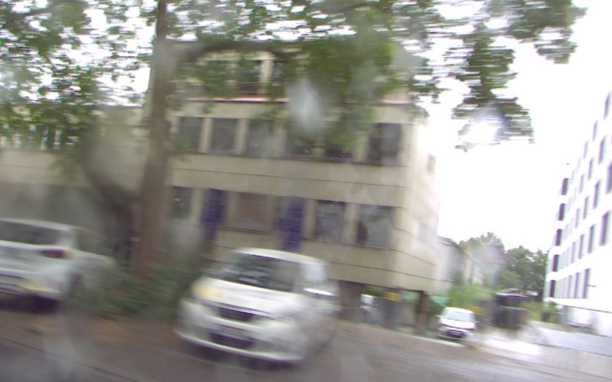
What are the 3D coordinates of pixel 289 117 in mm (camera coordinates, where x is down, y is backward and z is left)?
(-1537, -12481, 387)

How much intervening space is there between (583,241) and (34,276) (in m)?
47.6

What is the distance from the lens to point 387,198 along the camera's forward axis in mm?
20147

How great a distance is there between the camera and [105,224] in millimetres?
23782

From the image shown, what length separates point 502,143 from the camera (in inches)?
558

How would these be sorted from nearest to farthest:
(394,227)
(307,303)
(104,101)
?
(307,303) → (104,101) → (394,227)

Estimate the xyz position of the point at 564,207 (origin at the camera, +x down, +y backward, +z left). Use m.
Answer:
(2.04, -72.33, -31.29)

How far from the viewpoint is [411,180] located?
806 inches

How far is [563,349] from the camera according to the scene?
52.3 ft

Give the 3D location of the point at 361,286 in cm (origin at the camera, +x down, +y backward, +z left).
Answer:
(324, -1999, -193)

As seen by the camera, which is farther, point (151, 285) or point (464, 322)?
point (464, 322)

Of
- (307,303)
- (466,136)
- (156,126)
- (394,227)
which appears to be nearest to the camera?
(307,303)

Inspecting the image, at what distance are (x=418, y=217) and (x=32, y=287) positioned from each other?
1668 cm

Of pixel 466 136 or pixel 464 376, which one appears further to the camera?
pixel 466 136

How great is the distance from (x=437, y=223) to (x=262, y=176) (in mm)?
9901

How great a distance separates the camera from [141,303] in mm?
8319

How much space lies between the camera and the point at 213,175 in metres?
22.6

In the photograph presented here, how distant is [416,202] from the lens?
858 inches

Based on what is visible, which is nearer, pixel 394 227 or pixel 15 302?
pixel 15 302

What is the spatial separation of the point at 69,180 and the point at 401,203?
16.0 metres

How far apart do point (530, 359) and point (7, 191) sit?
83.5ft

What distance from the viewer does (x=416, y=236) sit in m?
22.4

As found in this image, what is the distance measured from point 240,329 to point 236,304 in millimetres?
314
